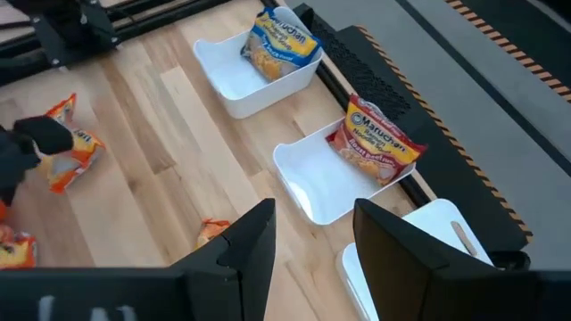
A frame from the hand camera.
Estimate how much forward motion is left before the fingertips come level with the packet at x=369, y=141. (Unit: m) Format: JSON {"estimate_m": 0.34}
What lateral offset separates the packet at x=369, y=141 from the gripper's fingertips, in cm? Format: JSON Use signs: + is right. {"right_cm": 12}
